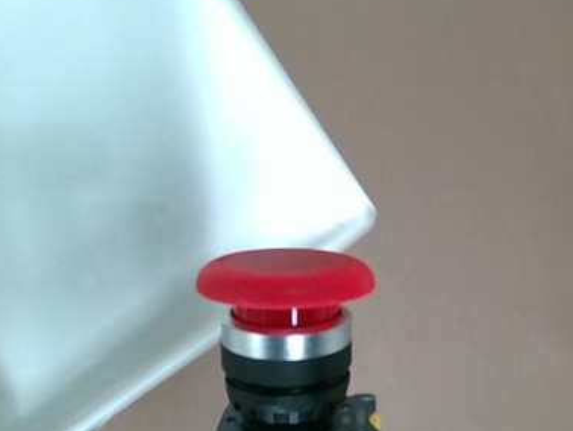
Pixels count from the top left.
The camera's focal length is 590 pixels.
How far back from the lens is the red cap at pixel (x=285, y=279)? -> Maybe 126 millimetres.
At what distance from the camera does the spot at pixel (x=237, y=302) appear? -> About 123 millimetres from the camera.
What is the depth value of the spot at pixel (x=504, y=69)? -> 491 millimetres or so.
Is the distance from the camera to the spot at pixel (x=411, y=125) greater than the distance to the spot at pixel (x=243, y=50)? Answer yes or no. -> Yes.
Is the spot at pixel (x=343, y=84) nearer than 300 millimetres to the camera or not? Answer yes or no. -> No.
